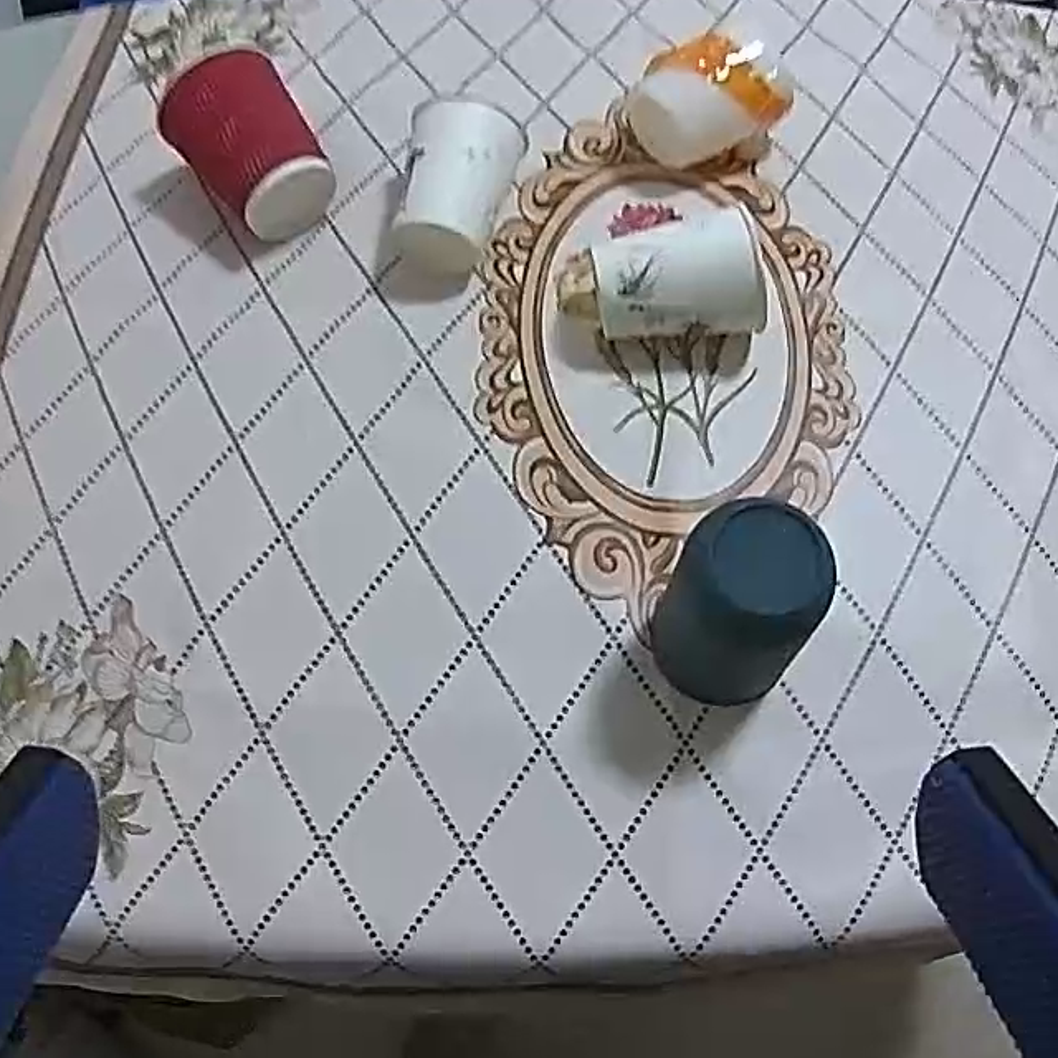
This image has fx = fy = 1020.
(1) If the camera's view of one object were obstructed by the other after lining them up, which would be doing the obstructing, the dark teal cup at (x=739, y=602) or the orange-white cup at (x=711, y=98)?
Solution: the dark teal cup
(2) Looking from the camera, where would a wedge on the red cup at (x=243, y=142) stop it from drifting sideways into the dark teal cup at (x=739, y=602), left or right?
Solution: right
(3) Is the dark teal cup at (x=739, y=602) the wrong answer to 'which is more to the left in this image, the dark teal cup at (x=739, y=602) or the red cup at (x=243, y=142)?'
Solution: yes
(4) If a printer prints this photo starting from its top edge, which of the orange-white cup at (x=711, y=98) or the dark teal cup at (x=739, y=602) gets printed first?
Solution: the orange-white cup
